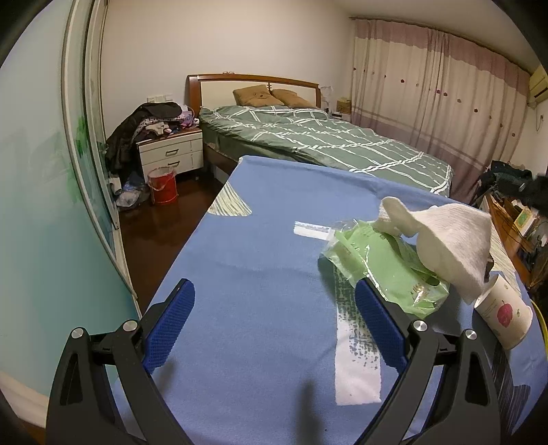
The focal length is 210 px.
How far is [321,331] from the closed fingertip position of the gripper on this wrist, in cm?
6.9

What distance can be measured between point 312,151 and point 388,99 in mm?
2507

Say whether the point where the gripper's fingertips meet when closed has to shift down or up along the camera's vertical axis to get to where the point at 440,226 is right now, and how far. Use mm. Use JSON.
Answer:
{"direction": "up", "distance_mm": 34}

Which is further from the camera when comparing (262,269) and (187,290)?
(262,269)

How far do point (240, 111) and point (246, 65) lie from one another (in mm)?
766

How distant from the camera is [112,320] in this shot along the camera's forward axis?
47.7 centimetres

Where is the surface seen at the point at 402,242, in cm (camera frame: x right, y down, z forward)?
(15.0, 1.9, 20.8)

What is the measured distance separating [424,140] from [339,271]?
3137mm

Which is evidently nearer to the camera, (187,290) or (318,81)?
(187,290)

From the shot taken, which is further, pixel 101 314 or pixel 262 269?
pixel 101 314

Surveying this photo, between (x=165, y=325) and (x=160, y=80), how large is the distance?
2.229 metres

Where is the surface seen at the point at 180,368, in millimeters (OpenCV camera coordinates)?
(-67, 104, 117)

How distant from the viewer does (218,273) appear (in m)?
0.194

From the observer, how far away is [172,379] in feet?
0.357

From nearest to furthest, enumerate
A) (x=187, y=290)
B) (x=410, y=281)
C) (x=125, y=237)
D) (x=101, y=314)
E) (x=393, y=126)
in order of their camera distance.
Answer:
(x=187, y=290) → (x=410, y=281) → (x=101, y=314) → (x=125, y=237) → (x=393, y=126)

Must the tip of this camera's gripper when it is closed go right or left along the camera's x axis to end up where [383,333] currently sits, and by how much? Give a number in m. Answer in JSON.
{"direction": "right", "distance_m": 0.047}

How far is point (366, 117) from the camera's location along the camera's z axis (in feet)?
9.055

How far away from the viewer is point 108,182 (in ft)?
4.329

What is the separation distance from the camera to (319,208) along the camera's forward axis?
0.967ft

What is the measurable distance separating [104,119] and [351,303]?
2242 millimetres

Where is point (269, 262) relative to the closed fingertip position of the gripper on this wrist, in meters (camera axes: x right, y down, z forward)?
(-0.002, 0.002, 0.081)

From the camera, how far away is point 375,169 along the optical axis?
97.7 centimetres

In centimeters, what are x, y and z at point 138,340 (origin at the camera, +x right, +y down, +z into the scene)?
(-5.0, 4.3, 5.9)

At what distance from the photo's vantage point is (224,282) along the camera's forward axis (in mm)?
186

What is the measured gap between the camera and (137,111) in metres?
1.302

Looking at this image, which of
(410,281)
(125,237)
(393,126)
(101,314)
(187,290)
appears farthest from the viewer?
(393,126)

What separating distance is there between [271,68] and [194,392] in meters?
2.821
